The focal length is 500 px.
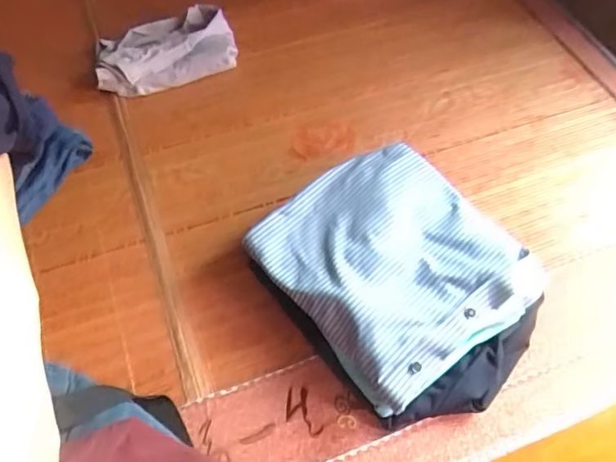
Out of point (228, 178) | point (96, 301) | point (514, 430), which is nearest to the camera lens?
point (514, 430)

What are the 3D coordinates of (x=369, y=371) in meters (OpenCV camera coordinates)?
(0.059, 0.134, 0.476)

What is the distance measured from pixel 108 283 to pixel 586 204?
0.590 m

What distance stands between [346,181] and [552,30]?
18.85 inches

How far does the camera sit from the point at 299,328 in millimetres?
547

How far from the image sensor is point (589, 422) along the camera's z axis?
1.667 ft

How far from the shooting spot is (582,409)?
0.511 m

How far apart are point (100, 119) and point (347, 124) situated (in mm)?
354

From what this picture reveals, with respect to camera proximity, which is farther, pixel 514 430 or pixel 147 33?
pixel 147 33

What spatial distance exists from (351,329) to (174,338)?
0.202 meters

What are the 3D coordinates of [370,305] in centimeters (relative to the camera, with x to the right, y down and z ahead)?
(6.1, 7.3, 49.1)

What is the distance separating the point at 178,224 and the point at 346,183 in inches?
8.52

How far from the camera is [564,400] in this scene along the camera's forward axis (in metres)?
0.514

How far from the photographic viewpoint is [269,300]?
56.1 cm

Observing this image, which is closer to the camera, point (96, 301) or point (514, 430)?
point (514, 430)

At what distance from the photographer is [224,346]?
54.3 centimetres

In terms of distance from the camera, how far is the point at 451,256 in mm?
524

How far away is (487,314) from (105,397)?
0.369 metres

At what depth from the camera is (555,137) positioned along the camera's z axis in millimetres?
690

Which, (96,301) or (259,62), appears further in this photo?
(259,62)

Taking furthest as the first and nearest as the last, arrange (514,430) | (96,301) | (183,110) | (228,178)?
(183,110) → (228,178) → (96,301) → (514,430)

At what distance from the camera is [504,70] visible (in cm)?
74.2

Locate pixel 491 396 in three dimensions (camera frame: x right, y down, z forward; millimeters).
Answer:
(180, 163, 496)
